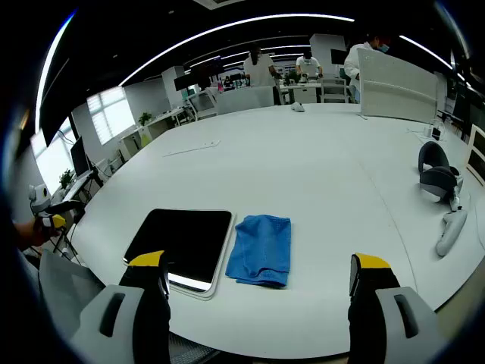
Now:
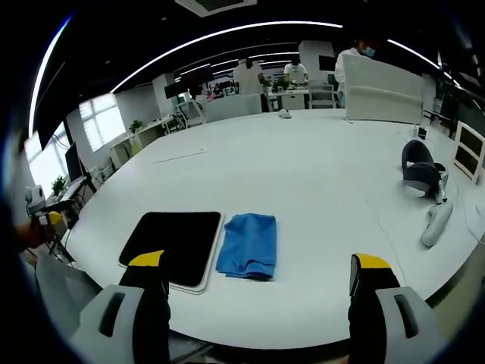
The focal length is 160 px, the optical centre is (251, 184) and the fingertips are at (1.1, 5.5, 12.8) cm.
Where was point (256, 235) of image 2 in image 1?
[270, 239]
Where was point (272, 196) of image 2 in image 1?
[286, 196]
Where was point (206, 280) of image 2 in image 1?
[215, 285]
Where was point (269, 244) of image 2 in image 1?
[283, 249]
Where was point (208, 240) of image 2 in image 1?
[217, 240]
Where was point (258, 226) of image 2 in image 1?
[273, 229]
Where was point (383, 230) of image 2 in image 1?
[397, 234]
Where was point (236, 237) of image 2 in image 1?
[248, 240]
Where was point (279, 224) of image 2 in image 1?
[294, 226]
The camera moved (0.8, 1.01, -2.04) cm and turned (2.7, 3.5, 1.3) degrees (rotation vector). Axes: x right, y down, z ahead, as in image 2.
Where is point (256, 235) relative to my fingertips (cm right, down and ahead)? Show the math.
Match in image 1: (270, 239)
Lens distortion: small
Without the rotation = (270, 239) rotated by (-2.7, -3.5, -1.3) degrees = (262, 247)
Shift in y = 247 - 235 = 12 px
Pixels from centre = 247 - 184 = 63 px
Depth = (focal length * move down - pixels from centre * move ahead) / shift = (160 * 1.01 - 63 * (-2.04)) / 12 = (161.6 - (-128.52)) / 12 = 290.12 / 12 = 24.2 cm
Right of the camera ≈ 0.8 cm
Down from the camera ≈ 8.0 cm
Offset = (right, down, depth) - fingertips = (0.8, 8.0, 24.2) - (1.1, 5.5, 12.8) = (-0.3, 2.5, 11.4) cm
Would the fingertips close on that exact spot? no
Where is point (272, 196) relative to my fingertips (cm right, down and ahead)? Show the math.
Match in image 1: (286, 196)
Lens distortion: small
Without the rotation = (286, 196) rotated by (-2.7, -3.5, -1.3) degrees = (276, 203)
Shift in y = 203 - 196 = 7 px, too small to triangulate
Depth ≈ 33.1 cm
Right of the camera = (x - centre x) * depth / focal length = (272 - 251) * 33.1 / 160 = 4.3 cm
Down from the camera = (y - centre y) * depth / focal length = (196 - 184) * 33.1 / 160 = 2.5 cm
Offset = (right, down, depth) - fingertips = (4.3, 2.5, 33.1) - (1.1, 5.5, 12.8) = (3.2, -3.0, 20.3) cm
Would the fingertips close on that exact spot? no
